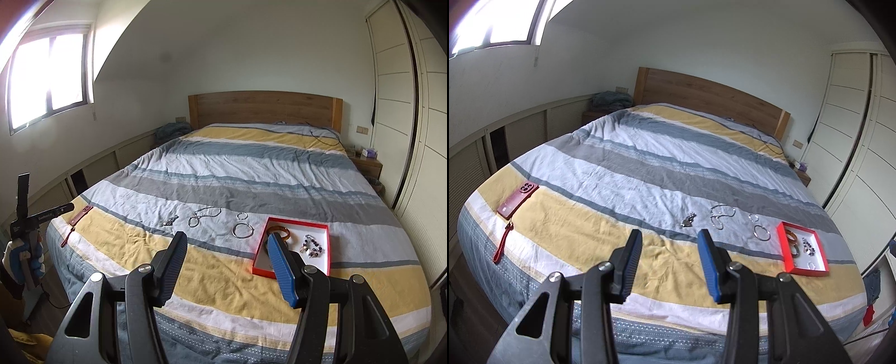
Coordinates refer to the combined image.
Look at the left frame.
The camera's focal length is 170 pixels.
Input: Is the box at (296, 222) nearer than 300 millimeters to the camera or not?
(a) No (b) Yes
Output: (a)
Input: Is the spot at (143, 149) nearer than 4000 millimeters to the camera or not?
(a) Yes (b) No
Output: (a)
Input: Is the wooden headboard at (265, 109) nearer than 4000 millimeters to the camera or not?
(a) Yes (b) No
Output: (a)
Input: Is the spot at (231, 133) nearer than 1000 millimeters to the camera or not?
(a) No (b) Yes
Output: (a)
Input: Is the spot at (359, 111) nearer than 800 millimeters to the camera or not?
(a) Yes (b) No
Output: (b)
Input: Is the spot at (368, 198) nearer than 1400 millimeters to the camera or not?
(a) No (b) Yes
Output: (b)
